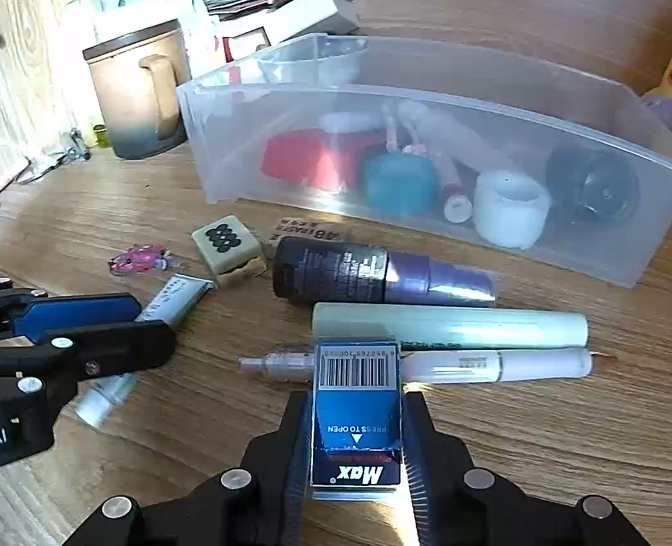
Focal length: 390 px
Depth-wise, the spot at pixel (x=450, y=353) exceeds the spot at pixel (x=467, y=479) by 59mm.
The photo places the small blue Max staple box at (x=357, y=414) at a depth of 110mm.
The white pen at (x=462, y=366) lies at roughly 126mm from the camera.
